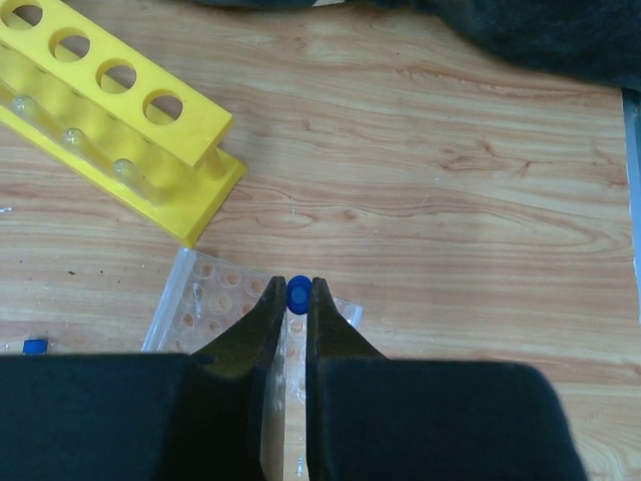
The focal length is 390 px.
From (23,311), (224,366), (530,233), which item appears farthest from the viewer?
(530,233)

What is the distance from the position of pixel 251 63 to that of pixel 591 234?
33.4 cm

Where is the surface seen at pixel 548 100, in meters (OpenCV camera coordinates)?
(0.216, -0.128, 0.361)

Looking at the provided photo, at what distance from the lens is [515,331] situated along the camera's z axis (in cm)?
32.1

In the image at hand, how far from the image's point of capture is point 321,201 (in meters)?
0.317

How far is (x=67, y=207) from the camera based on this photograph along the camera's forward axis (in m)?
0.291

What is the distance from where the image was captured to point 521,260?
0.332 metres

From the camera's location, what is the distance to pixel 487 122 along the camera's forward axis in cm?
34.9

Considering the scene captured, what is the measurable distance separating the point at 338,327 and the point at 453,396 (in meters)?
0.066

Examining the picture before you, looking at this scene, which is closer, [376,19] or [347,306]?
[347,306]

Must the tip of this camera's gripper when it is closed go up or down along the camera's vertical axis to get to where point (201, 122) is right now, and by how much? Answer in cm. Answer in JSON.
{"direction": "up", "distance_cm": 8.5}

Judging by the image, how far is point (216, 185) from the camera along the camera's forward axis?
294 mm

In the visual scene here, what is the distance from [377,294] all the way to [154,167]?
19.6 centimetres

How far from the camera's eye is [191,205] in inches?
11.38

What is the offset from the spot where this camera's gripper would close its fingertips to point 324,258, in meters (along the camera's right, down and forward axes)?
(0.012, -0.004, 0.161)

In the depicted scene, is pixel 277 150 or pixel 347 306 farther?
pixel 277 150

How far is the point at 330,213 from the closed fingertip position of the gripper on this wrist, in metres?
0.173

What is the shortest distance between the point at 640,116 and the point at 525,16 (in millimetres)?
198

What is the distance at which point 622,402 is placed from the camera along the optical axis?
1.058 ft

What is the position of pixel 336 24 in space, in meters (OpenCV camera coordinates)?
(0.016, -0.190, 0.345)

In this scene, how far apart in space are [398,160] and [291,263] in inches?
4.95

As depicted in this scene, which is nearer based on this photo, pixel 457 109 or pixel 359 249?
pixel 359 249

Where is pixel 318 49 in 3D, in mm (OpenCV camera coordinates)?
(1, -165, 339)

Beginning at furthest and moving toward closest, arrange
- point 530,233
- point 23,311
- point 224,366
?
point 530,233 > point 23,311 > point 224,366

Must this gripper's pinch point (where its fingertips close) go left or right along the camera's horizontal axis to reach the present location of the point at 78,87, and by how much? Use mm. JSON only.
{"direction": "left", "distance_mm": 126}

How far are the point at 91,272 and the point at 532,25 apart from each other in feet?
1.218

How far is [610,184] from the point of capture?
1.166 ft
